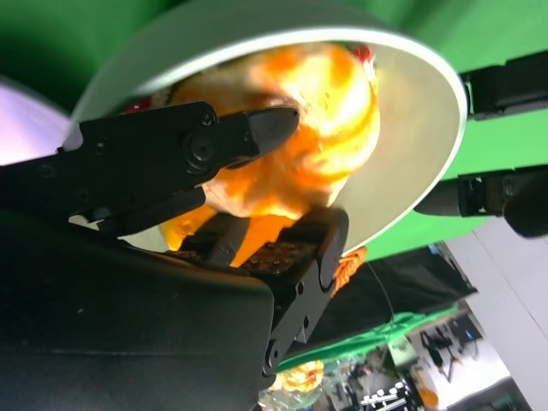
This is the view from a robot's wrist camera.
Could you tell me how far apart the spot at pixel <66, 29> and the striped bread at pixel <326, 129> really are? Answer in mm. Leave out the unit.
132
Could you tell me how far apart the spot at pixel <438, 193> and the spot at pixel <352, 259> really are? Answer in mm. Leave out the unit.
148
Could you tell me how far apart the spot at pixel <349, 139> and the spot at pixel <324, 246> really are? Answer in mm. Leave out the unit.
57
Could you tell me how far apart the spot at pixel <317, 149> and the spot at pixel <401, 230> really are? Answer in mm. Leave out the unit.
481
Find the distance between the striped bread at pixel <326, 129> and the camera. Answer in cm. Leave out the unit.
14.8
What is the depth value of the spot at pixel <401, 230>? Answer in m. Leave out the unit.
0.584
